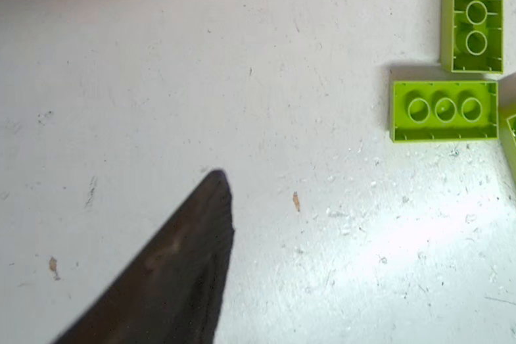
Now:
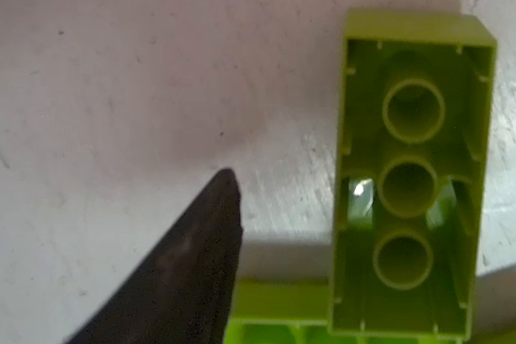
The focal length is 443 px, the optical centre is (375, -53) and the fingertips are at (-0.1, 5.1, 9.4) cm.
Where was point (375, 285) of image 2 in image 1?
[465, 56]
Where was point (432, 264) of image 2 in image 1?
[486, 45]
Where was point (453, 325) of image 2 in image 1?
[496, 68]
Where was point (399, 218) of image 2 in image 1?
[473, 25]
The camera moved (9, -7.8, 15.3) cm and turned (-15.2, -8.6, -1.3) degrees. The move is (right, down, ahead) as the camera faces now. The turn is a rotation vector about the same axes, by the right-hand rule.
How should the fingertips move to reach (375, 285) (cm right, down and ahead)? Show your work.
Same point in image 1: (465, 56)
Lens distortion: small
With the camera's turn undone = (465, 56) rotated by (15.2, 8.6, 1.3) degrees = (532, -59)
Shift in y = -59 - 285 = -344 px
Pixels from centre = -59 - (-53) = -6 px
Depth = (focal length * move down - pixels from centre * move ahead) / shift = (443 * (-7.8) - (-6) * 15.3) / (-344) = (-3455.4 - (-91.8)) / (-344) = -3363.6 / (-344) = 9.8 cm
Right of the camera: about 0.0 cm
Down from the camera: about 7.0 cm
Offset = (right, down, depth) - fingertips = (0.0, 7.0, 9.8) - (-0.1, 5.1, 9.4) = (0.1, 1.9, 0.4) cm
Would closing now pinch that exact spot? no
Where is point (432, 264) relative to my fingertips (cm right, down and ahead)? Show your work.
Same point in image 1: (486, 45)
Lens distortion: small
With the camera's turn undone = (486, 45) rotated by (15.2, 8.6, 1.3) degrees = (556, -69)
Shift in y = -69 - 264 = -333 px
Pixels from centre = -69 - (-53) = -16 px
Depth = (focal length * move down - pixels from centre * move ahead) / shift = (443 * (-7.8) - (-16) * 15.3) / (-333) = (-3455.4 - (-244.8)) / (-333) = -3210.6 / (-333) = 9.6 cm
Right of the camera: about 1.2 cm
Down from the camera: about 6.5 cm
Offset = (right, down, depth) - fingertips = (1.2, 6.5, 9.6) - (-0.1, 5.1, 9.4) = (1.3, 1.4, 0.2) cm
Would closing now pinch that exact spot? maybe
